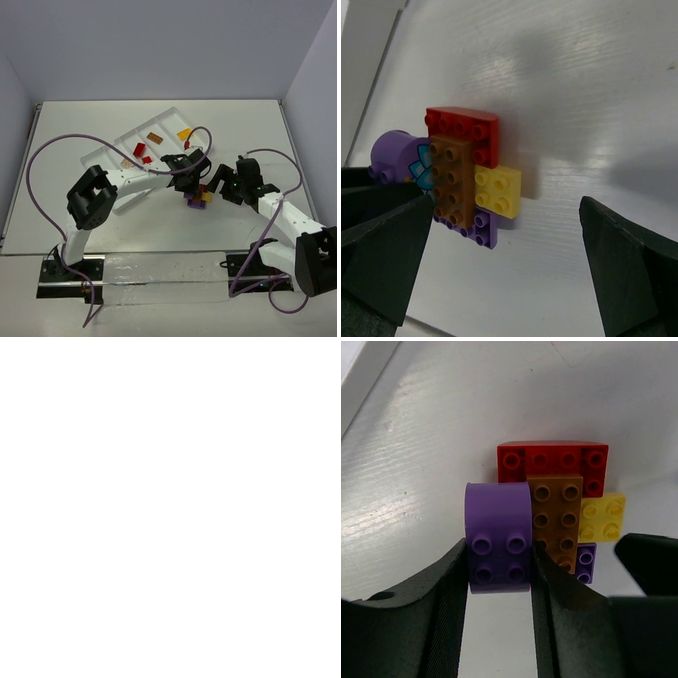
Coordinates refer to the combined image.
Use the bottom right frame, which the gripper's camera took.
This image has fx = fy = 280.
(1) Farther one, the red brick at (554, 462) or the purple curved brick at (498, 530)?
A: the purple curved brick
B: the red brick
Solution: B
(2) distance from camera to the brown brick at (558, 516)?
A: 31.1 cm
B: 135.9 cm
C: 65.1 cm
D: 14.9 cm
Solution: D
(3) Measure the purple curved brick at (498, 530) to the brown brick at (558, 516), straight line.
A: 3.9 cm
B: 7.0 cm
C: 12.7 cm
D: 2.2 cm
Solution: A
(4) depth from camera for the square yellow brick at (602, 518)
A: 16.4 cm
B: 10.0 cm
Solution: A
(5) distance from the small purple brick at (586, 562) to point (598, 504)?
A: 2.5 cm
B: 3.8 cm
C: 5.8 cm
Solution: B
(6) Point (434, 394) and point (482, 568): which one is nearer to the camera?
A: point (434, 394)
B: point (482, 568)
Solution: B
